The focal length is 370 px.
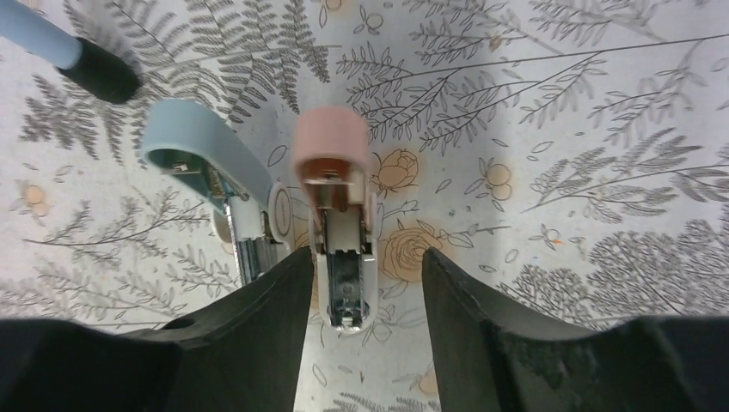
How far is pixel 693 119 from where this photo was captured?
0.154 metres

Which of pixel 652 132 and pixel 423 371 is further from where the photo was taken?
pixel 423 371

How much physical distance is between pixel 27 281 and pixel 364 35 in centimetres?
21.4

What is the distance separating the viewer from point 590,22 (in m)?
0.152

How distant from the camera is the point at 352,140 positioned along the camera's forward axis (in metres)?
0.104

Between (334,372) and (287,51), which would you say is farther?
(334,372)

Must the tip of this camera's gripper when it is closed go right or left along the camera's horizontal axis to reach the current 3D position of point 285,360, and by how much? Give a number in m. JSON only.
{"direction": "left", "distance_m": 0.022}

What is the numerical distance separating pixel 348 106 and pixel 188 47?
0.258ft

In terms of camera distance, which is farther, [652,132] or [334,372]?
[334,372]

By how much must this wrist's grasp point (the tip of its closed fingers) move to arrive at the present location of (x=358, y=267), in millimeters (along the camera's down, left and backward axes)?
(6, 3, -10)

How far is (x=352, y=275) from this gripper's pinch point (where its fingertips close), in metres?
0.016

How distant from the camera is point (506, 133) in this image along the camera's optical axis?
16.2cm

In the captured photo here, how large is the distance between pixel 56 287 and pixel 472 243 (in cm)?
21.5

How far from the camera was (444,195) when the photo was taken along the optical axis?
16.8 cm

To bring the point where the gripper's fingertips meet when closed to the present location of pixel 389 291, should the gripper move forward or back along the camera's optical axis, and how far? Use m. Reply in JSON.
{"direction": "forward", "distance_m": 0.028}

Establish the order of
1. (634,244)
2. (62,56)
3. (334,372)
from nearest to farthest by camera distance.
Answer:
(62,56)
(634,244)
(334,372)

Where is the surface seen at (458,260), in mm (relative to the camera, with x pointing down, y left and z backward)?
(23, -42, -172)

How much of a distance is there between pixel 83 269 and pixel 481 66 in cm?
21.9

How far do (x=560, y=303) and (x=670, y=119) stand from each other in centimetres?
9.1

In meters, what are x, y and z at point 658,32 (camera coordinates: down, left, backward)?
(-0.073, -0.119, -0.150)

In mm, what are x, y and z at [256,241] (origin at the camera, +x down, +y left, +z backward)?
(14, 48, -160)

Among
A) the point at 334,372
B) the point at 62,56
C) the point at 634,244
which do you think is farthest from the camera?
the point at 334,372

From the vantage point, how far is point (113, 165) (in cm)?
18.0

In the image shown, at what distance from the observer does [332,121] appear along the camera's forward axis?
0.103 metres

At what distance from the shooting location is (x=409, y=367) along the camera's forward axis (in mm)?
182

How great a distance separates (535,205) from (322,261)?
3.84 inches

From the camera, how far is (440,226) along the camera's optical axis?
0.559ft
